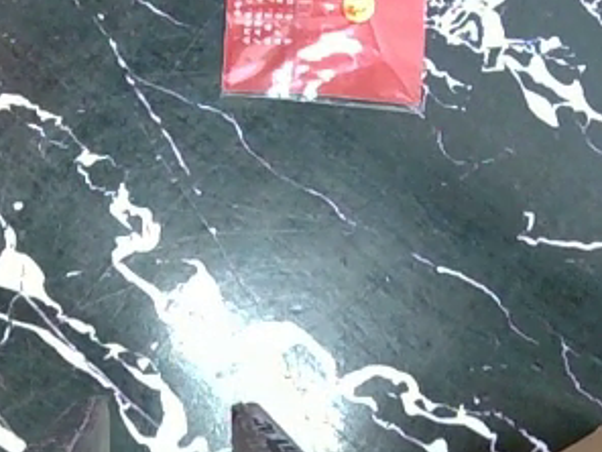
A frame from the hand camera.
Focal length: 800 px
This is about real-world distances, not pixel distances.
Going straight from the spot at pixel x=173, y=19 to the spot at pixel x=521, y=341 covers 164 mm.
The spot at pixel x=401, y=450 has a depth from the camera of 275 mm.
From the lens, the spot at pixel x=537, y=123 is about 300 mm away.
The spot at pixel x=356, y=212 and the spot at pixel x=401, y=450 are 83 mm apart.
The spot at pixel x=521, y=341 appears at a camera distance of 289 mm.
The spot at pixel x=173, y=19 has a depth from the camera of 278 mm.
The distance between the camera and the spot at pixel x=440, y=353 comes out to 282 mm.
